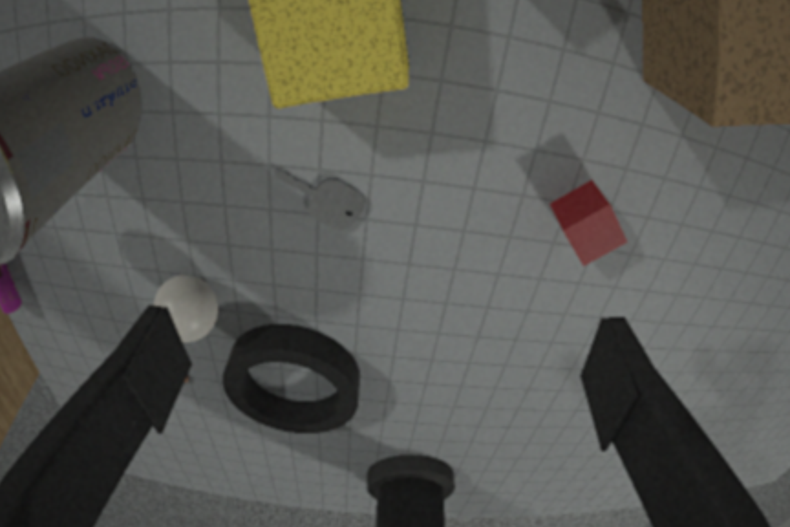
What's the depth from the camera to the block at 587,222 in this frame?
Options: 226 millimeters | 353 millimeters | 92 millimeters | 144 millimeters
226 millimeters
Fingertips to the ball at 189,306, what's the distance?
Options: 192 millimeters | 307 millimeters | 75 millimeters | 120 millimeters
192 millimeters
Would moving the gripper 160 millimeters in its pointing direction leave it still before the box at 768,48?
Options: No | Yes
No
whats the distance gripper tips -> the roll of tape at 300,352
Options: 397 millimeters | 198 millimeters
198 millimeters
